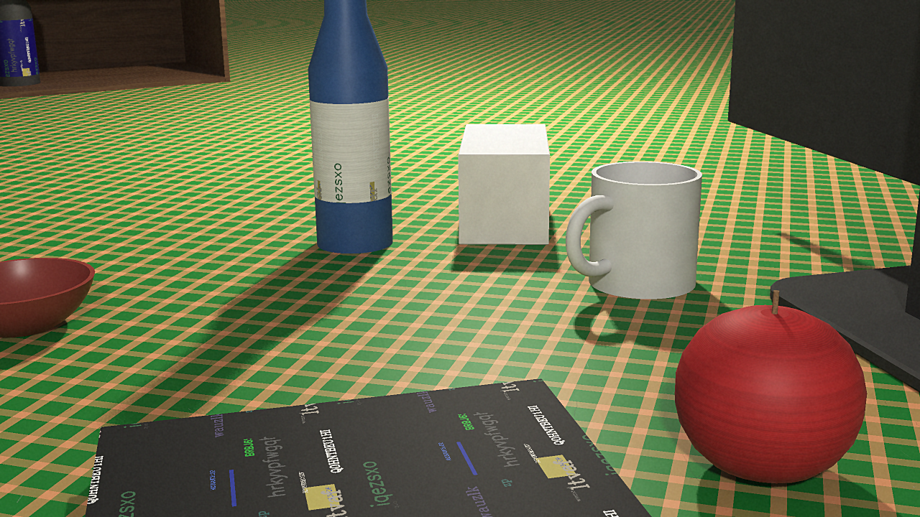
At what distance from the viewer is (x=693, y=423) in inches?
18.03

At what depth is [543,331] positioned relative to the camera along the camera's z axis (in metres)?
0.653

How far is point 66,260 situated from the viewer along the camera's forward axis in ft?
2.306

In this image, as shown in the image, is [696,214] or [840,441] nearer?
[840,441]

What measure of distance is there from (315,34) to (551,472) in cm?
224.0

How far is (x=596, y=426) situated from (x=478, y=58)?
1.592 metres

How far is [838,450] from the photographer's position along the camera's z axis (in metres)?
0.446

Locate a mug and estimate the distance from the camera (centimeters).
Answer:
(639,230), 69.5 centimeters

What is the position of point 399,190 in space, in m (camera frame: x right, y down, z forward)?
(-0.058, -0.065, 1.012)

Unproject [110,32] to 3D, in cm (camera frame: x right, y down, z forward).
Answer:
(-62.4, -40.3, 189.7)

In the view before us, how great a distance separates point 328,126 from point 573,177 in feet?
1.119

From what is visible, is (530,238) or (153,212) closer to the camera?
(530,238)

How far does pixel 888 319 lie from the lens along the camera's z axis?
639mm

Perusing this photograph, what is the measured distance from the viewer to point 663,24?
2.745 metres

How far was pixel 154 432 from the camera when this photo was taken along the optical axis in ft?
1.580

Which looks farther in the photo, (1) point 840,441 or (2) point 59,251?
(2) point 59,251

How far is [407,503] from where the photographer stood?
42.0cm
